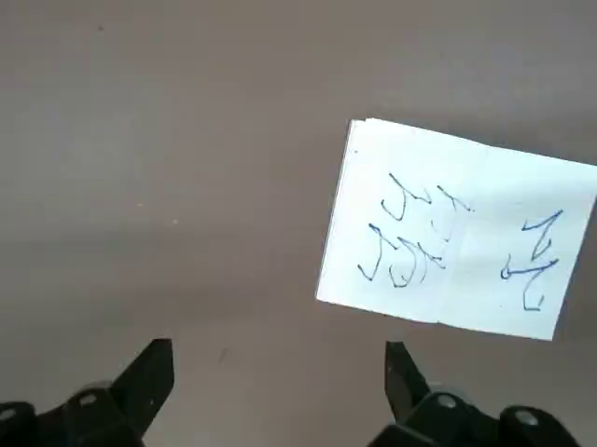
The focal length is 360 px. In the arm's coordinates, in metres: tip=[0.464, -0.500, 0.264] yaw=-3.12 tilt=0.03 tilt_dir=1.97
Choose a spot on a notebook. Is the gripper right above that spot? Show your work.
Notebook: pixel (454, 230)
Going straight down, the gripper lands at: (294, 237)
Gap right in the image ~ 0.180 m
Gap up in the image ~ 0.009 m
Image right, in the arm's axes = (cos(yaw), sin(yaw)) = (cos(-3.12), sin(-3.12)) = (-1.000, -0.022)
Image up, in the arm's axes = (-sin(yaw), cos(yaw)) = (0.022, -1.000)
Move = gap right * image right + gap up * image up = 0.180 * (-1.000, -0.022) + 0.009 * (0.022, -1.000) = (-0.180, -0.013) m
Goal = tip + move = (0.464, -0.500) + (-0.180, -0.013) = (0.284, -0.513) m
Length of the move = sqrt((-0.180)**2 + (-0.013)**2) = 0.180 m
Lined up (within 0.02 m)? 0.180 >= 0.02, so no
